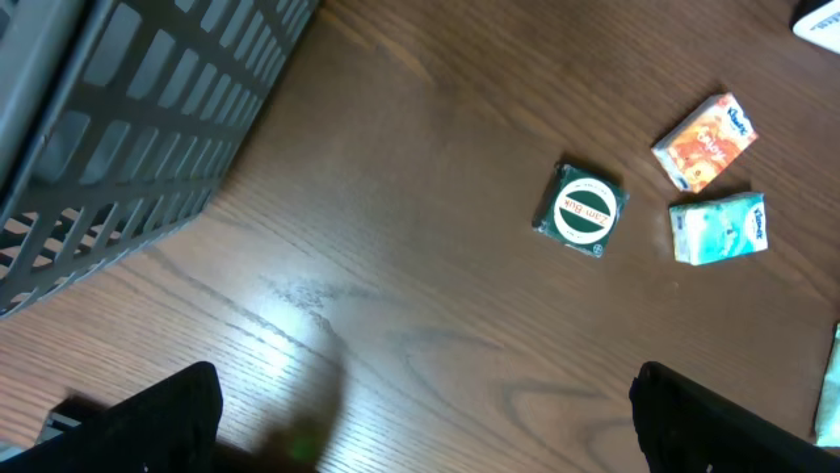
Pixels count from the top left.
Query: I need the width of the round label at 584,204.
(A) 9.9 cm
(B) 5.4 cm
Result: (B) 5.4 cm
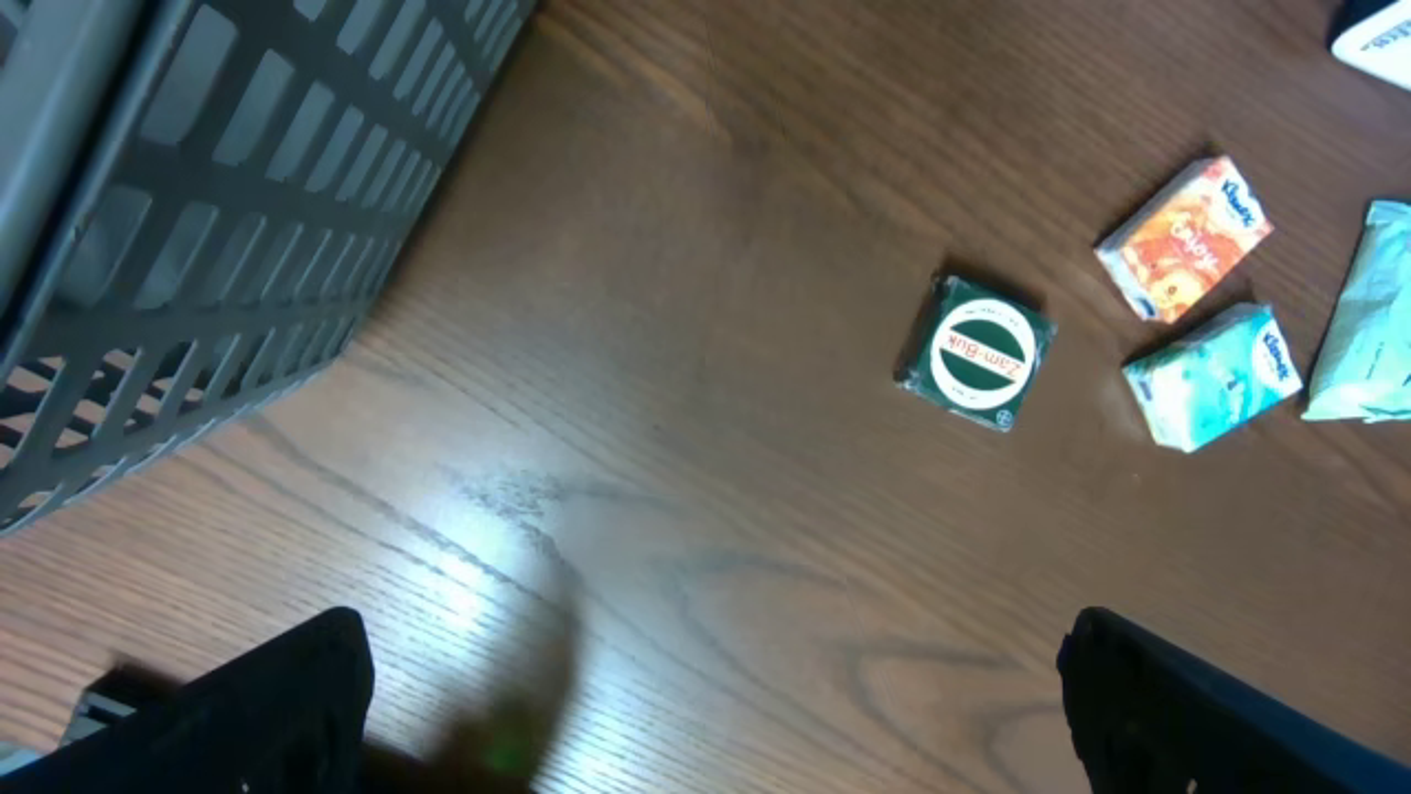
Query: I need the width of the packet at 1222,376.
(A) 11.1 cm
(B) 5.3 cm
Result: (B) 5.3 cm
